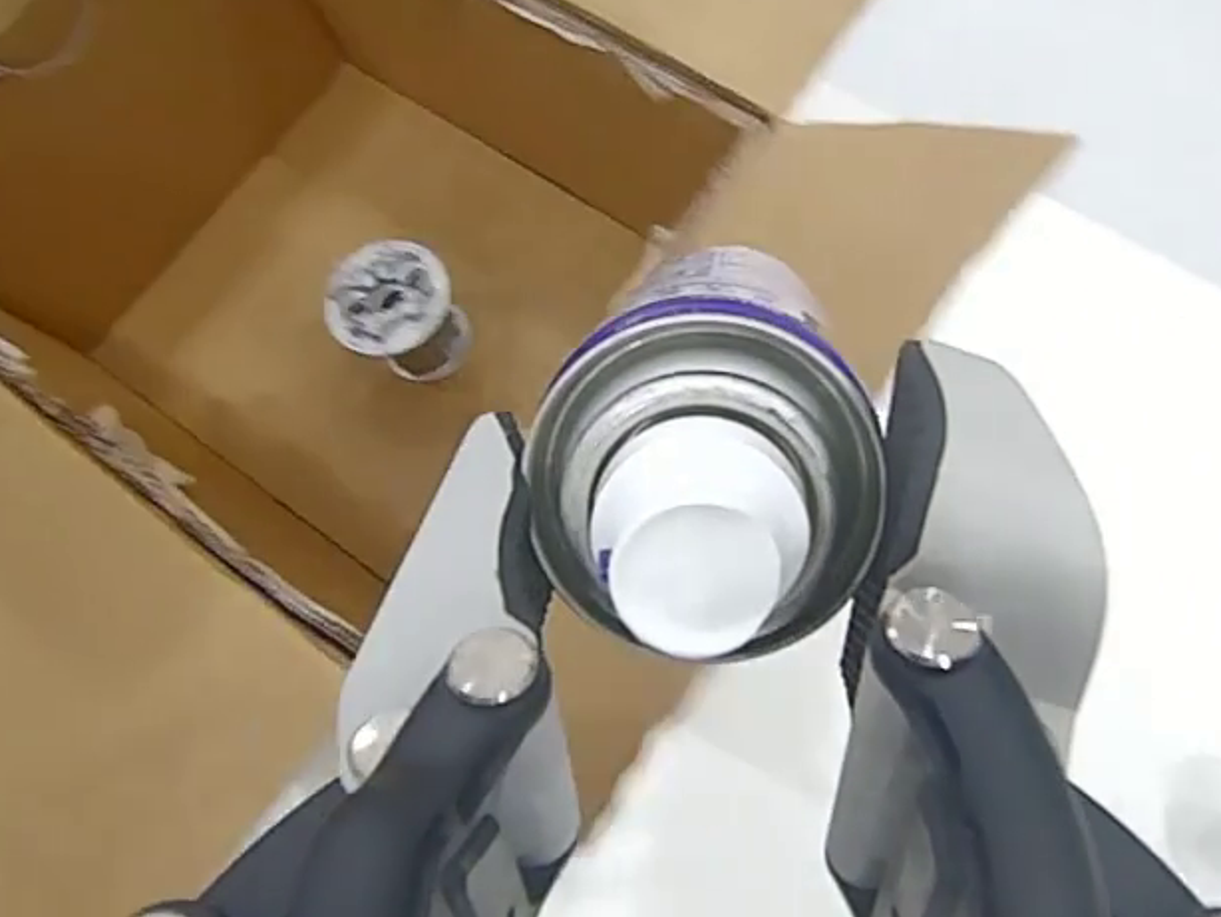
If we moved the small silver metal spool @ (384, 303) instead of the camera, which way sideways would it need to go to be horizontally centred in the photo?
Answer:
right
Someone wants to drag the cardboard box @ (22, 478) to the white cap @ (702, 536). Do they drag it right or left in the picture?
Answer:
right
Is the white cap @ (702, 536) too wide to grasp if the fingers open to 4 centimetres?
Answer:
No
